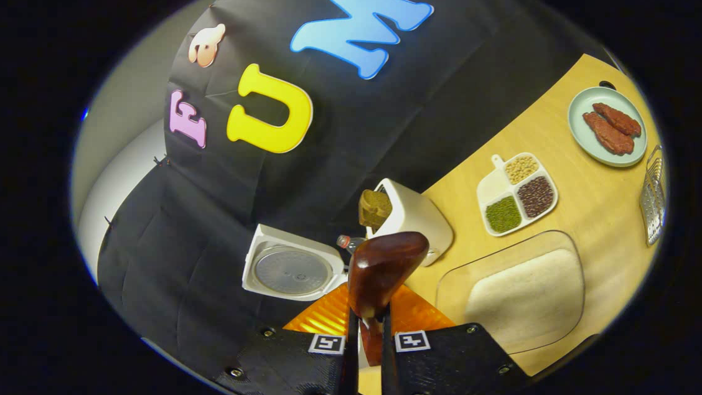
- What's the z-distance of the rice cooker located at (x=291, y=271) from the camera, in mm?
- roughly 419 mm
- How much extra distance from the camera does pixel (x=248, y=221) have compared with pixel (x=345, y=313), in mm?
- roughly 809 mm
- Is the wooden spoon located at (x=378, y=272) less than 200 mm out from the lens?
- yes
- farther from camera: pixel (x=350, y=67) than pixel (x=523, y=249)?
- yes
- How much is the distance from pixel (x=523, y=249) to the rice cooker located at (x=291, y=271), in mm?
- roughly 479 mm
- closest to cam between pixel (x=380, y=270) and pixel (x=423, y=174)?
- pixel (x=380, y=270)
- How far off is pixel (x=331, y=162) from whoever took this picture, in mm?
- roughly 638 mm
